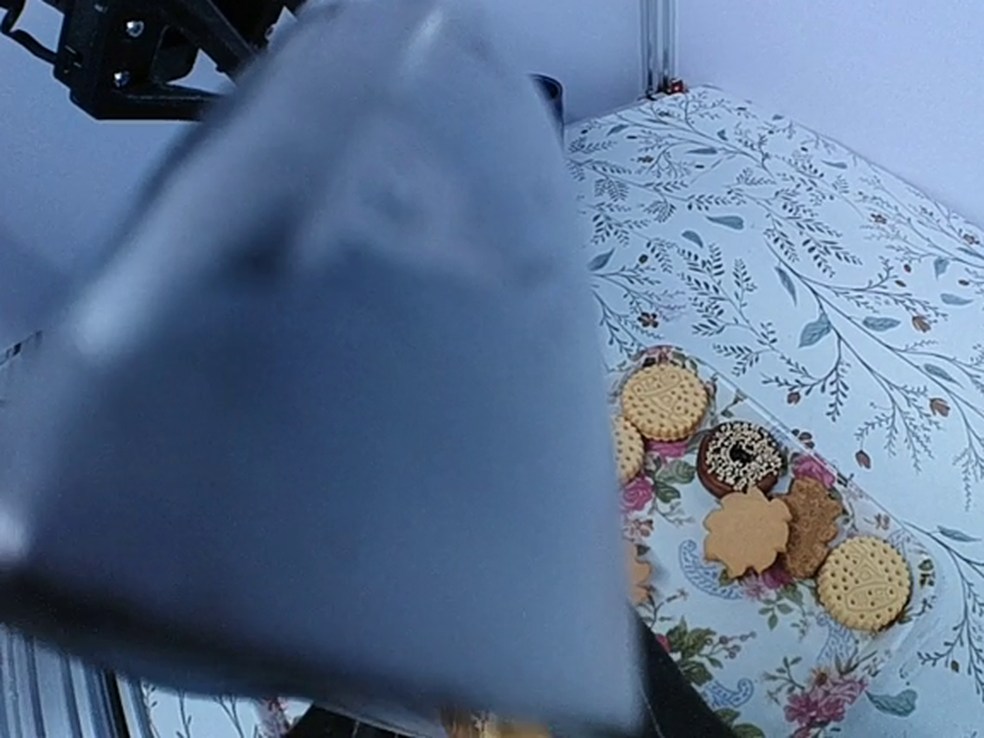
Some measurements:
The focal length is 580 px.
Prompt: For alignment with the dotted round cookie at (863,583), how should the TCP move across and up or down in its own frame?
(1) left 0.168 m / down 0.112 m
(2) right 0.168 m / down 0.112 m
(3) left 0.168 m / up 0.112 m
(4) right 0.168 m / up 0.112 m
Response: 2

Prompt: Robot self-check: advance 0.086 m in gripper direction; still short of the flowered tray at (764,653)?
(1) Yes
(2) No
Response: 2

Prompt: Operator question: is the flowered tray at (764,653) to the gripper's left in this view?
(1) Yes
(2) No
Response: 2

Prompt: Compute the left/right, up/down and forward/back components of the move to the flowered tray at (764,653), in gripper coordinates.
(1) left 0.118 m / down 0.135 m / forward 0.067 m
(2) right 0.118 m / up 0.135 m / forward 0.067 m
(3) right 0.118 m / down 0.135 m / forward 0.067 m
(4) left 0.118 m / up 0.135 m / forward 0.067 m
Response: 3

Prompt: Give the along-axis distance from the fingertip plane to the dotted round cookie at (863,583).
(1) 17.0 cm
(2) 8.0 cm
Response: 2

